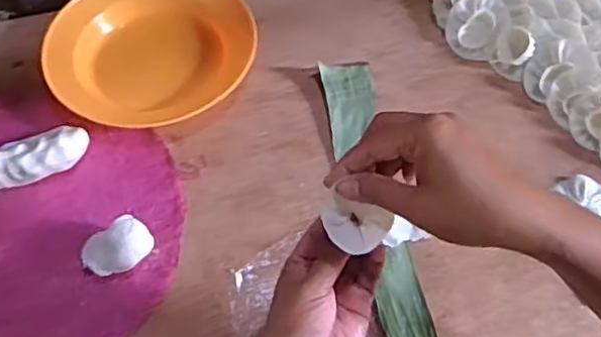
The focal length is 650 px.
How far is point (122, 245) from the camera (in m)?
0.577
